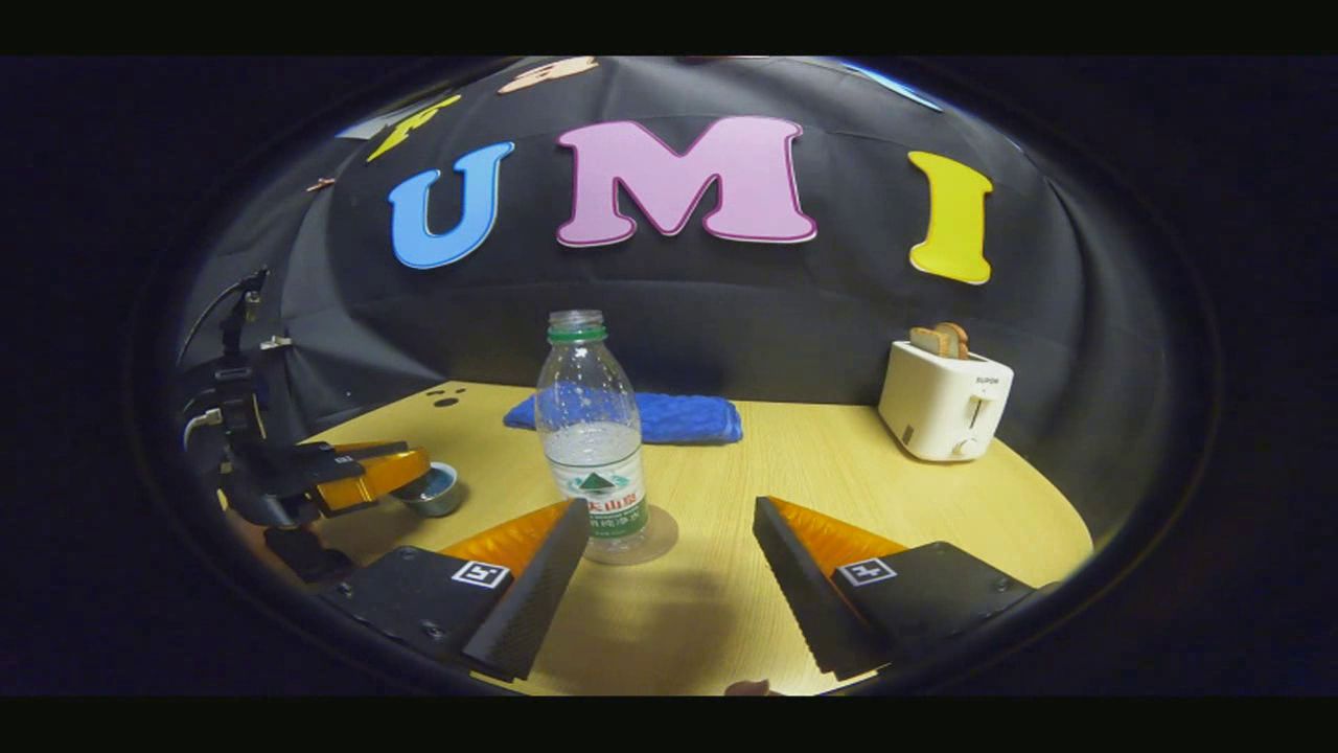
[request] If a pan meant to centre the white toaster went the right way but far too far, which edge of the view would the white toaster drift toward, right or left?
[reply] left
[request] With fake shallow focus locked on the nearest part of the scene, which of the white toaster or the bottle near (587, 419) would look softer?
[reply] the white toaster
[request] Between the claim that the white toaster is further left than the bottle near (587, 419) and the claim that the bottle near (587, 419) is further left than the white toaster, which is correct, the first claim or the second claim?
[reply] the second claim
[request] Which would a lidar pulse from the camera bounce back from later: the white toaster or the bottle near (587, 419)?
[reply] the white toaster
